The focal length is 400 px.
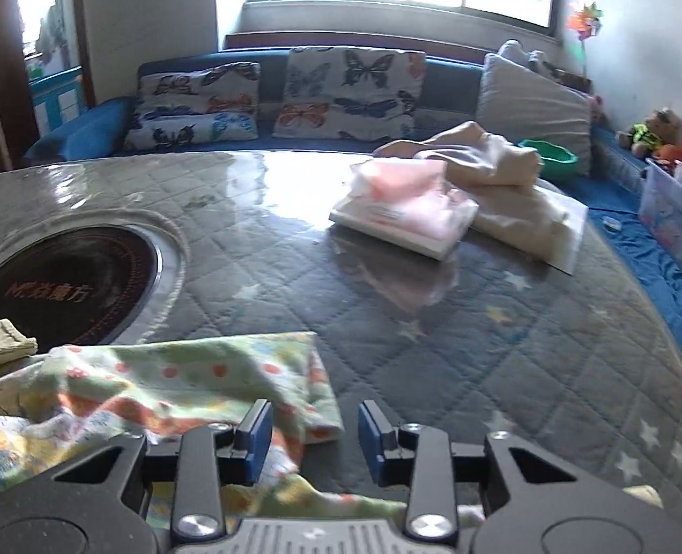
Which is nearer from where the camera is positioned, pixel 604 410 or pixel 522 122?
pixel 604 410

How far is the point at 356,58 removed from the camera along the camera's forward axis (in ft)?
5.162

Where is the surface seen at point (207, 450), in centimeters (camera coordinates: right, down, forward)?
(-2.9, 3.8, 7.8)

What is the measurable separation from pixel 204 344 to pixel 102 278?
16.4 cm

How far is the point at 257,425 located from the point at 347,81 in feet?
5.770

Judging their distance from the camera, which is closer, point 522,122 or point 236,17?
point 522,122

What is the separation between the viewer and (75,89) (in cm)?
278.1

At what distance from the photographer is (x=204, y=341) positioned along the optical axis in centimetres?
23.5

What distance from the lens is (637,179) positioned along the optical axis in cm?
126.8

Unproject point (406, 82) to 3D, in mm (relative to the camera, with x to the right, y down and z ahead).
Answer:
(301, -870, 1615)

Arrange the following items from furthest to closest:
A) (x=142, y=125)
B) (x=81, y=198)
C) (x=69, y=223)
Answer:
(x=142, y=125), (x=81, y=198), (x=69, y=223)

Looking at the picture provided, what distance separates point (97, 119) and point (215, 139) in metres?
0.548

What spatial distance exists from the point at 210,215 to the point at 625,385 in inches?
16.51

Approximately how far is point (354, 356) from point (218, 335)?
96 millimetres

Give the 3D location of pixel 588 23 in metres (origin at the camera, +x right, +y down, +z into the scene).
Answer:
(1.292, -1.333, 1.442)

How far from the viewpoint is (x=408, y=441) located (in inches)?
3.65

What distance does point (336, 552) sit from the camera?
47mm

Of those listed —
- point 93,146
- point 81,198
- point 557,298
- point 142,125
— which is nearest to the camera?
point 557,298

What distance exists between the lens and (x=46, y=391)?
7.07 inches

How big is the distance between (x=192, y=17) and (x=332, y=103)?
0.893 metres

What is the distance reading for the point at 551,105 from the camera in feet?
5.108

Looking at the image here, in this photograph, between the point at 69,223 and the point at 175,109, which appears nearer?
the point at 69,223

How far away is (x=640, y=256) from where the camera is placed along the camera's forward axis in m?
0.994
